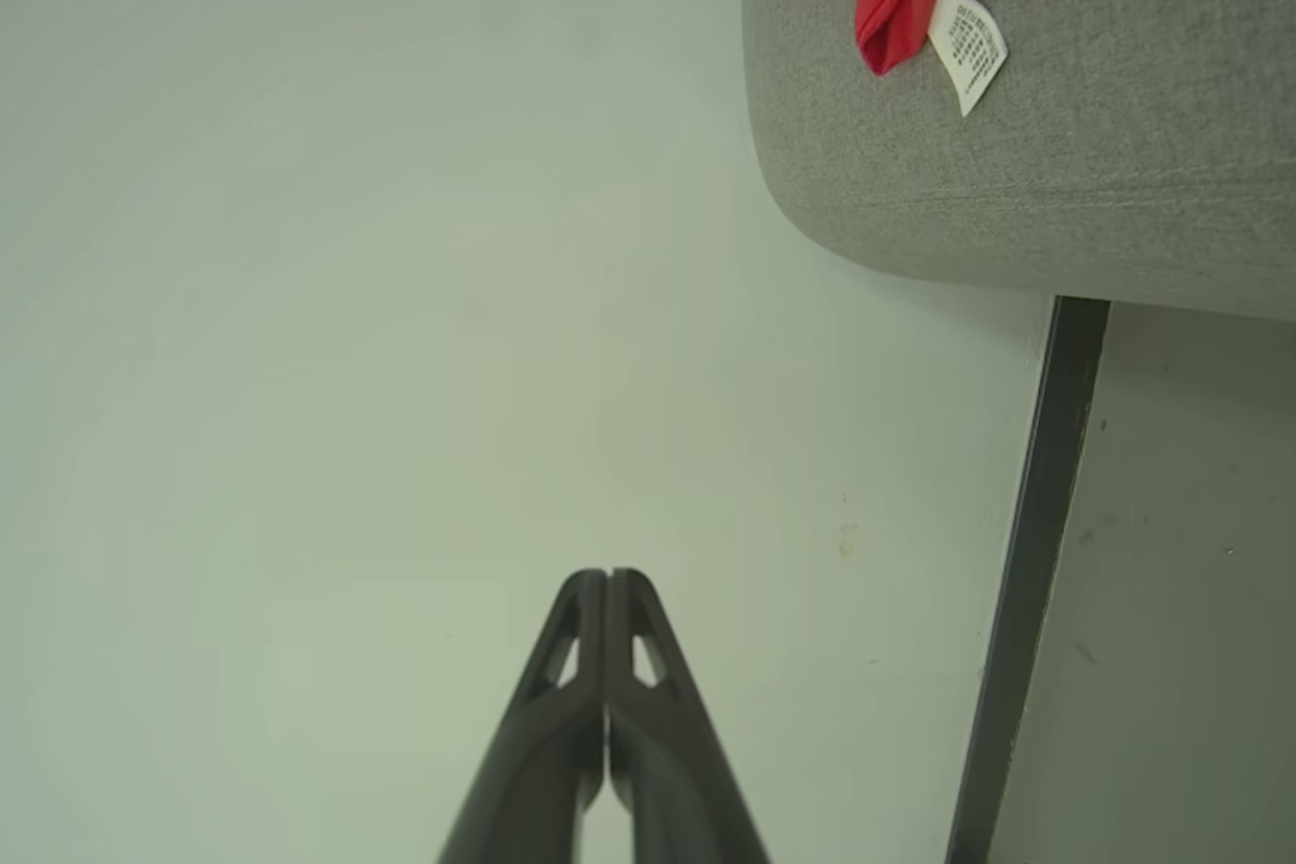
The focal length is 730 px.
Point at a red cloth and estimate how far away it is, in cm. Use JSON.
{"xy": [882, 35], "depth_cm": 22.5}
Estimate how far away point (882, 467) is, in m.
0.606
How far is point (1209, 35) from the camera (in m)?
0.137
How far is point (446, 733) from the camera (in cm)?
64.0
